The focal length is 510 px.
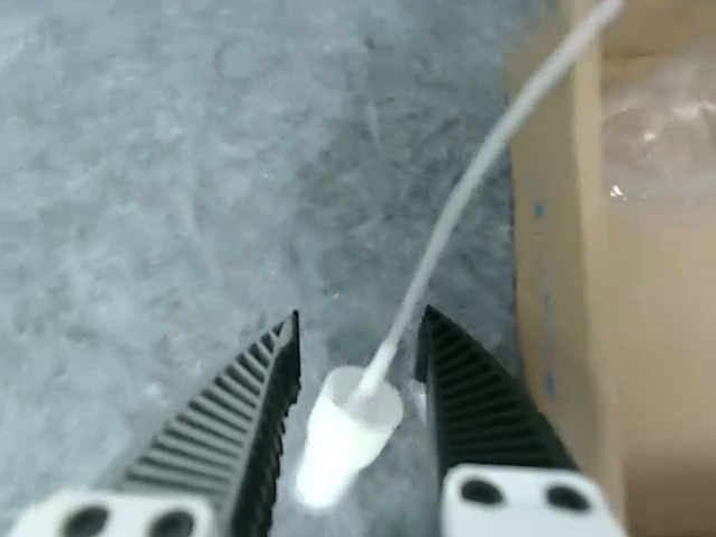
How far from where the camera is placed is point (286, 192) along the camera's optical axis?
209mm

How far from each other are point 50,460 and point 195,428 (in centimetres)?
15.2

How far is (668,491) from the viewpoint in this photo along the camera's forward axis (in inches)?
7.68

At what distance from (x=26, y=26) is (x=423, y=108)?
6.79 inches

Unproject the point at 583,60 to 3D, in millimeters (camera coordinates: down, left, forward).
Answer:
(-56, -60, 136)

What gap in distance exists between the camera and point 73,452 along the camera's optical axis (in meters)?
0.20

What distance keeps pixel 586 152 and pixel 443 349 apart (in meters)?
0.07

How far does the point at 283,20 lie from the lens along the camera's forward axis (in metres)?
0.21

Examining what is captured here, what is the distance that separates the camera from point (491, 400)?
0.332ft

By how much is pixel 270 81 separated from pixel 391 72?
0.05 m

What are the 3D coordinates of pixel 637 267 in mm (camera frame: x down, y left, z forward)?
(0, -110, 200)

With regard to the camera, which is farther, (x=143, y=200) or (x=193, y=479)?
(x=143, y=200)

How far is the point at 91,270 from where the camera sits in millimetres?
205

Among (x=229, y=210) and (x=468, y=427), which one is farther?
(x=229, y=210)

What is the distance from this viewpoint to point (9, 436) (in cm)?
20.5

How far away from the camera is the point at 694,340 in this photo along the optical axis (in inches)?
7.79

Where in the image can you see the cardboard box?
(561, 281)
